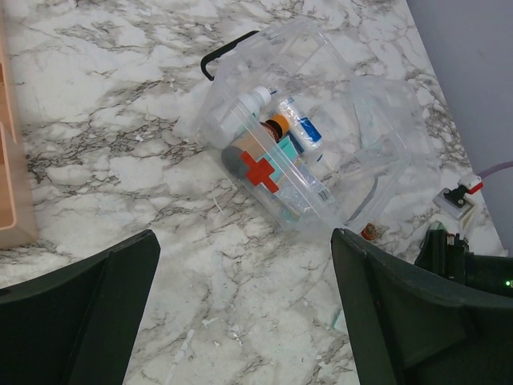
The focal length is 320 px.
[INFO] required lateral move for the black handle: left
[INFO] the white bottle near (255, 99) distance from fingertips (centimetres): 29
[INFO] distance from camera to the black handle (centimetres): 34
